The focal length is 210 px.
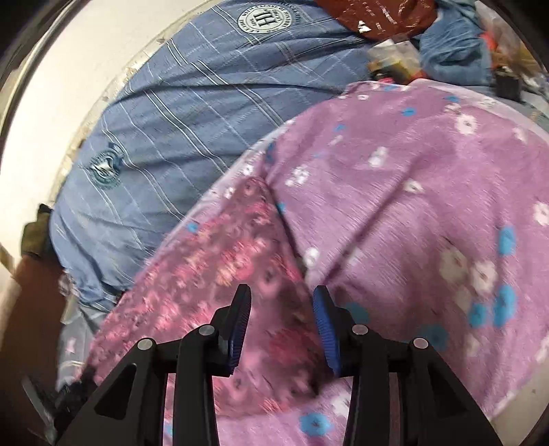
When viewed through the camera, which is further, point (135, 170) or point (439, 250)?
point (135, 170)

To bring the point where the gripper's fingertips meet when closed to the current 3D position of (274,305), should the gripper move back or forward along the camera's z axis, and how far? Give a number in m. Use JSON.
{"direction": "forward", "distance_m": 0.021}

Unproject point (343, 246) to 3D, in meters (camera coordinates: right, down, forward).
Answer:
(0.051, 0.009, 0.160)

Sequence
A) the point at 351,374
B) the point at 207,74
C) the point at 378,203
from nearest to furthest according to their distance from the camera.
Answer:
the point at 351,374, the point at 378,203, the point at 207,74

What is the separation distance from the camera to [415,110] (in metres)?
0.208

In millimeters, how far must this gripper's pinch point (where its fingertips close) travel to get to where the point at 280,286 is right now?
32

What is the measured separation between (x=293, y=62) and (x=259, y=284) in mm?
436

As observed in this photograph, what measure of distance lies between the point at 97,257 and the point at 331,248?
67.0 centimetres

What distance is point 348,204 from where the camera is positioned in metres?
0.168

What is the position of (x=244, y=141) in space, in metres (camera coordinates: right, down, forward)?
(-0.068, -0.186, 0.387)

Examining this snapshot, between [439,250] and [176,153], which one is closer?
[439,250]

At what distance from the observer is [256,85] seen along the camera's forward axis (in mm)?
346

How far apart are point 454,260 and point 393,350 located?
88 millimetres

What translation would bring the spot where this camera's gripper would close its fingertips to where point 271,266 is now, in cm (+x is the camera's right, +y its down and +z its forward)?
(-0.7, -1.0, 4.8)

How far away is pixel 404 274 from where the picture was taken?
0.125 meters

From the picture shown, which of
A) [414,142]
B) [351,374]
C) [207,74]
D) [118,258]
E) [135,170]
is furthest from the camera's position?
[118,258]

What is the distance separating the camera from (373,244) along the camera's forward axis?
145 millimetres

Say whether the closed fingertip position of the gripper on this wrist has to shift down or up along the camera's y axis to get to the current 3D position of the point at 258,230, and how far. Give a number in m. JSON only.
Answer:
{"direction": "up", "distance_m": 0.041}

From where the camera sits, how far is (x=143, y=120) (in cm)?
35.7

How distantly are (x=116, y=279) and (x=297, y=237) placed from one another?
0.590 m

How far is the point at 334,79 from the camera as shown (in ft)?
1.134

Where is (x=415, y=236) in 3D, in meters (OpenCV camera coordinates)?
(0.099, 0.001, 0.130)

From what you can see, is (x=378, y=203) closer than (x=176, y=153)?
Yes

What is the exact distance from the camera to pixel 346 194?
0.176 metres

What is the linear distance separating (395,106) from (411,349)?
1.063ft

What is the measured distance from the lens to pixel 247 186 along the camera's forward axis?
12.26 inches

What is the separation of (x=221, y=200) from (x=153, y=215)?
7.13 inches
